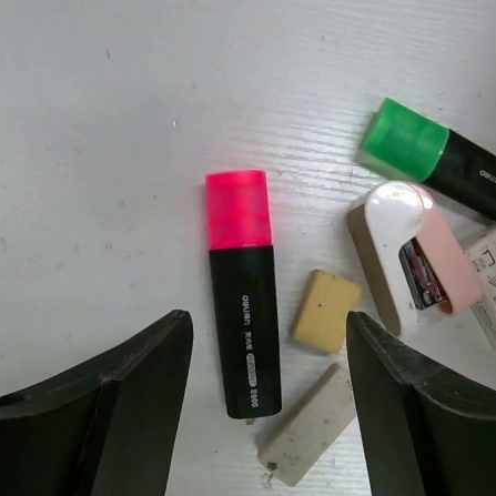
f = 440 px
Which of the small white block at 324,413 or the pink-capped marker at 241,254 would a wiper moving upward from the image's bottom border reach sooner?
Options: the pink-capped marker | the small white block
the small white block
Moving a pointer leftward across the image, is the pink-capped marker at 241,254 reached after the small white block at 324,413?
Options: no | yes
yes
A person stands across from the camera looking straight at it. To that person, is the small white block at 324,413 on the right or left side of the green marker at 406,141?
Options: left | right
right
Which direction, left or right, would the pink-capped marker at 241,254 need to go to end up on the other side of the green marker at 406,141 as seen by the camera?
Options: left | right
right
